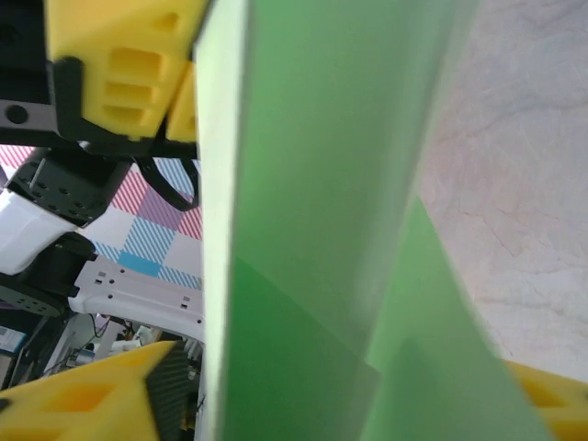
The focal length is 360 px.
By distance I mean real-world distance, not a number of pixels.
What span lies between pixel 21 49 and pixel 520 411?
15.9cm

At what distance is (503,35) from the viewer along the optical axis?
43.7 cm

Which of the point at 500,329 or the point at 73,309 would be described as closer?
the point at 500,329

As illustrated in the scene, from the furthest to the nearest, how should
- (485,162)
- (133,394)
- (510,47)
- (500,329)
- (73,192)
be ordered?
(510,47) > (485,162) > (500,329) > (73,192) > (133,394)

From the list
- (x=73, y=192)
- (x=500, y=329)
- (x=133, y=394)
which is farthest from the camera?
(x=500, y=329)

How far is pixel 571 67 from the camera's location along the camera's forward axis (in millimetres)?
332

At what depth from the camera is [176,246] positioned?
736 millimetres

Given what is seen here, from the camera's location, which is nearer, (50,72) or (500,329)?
(50,72)

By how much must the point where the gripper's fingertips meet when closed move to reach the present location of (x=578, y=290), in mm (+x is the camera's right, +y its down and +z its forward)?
(204, 14, 161)

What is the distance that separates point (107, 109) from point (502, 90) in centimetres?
43.9

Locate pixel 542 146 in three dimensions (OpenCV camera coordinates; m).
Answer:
(0.231, -0.069, 0.327)

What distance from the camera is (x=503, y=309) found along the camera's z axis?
0.299 m

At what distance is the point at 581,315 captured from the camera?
0.809 feet

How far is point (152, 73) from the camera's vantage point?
0.081 meters

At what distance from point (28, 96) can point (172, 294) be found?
36.0 centimetres

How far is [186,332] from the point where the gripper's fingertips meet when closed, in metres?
0.391

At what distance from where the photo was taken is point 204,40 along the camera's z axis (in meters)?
0.075

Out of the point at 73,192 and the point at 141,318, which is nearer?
the point at 73,192

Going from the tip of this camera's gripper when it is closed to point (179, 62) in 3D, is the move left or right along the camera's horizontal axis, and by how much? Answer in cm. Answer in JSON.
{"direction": "left", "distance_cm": 2.5}

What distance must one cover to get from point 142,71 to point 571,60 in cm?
40.8

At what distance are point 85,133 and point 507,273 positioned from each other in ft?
1.082

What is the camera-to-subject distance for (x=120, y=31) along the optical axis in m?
0.069

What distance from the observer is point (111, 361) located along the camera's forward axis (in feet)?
0.255

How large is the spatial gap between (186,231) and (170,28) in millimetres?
700

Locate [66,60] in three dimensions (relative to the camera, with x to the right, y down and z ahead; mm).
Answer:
(-45, -33, 73)

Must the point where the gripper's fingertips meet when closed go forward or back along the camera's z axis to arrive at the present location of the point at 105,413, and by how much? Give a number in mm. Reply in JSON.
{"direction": "back", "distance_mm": 34}

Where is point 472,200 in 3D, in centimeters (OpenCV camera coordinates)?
(19.3, -2.2, 37.9)
